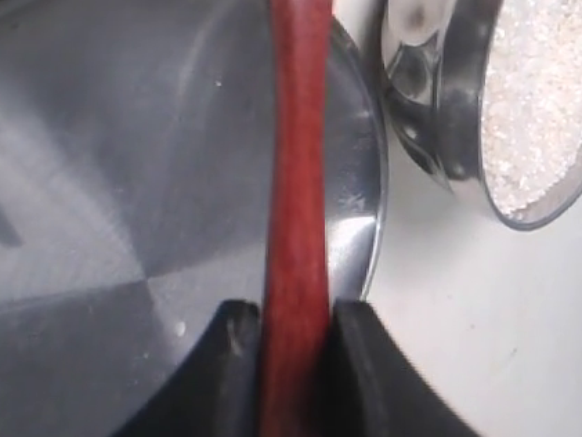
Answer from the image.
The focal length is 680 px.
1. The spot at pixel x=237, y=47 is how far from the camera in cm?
20.2
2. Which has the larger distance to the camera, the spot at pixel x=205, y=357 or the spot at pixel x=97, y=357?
spot at pixel x=97, y=357
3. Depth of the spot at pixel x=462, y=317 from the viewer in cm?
39.3
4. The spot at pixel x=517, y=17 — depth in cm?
20.3
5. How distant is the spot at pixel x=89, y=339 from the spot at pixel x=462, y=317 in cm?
24.4
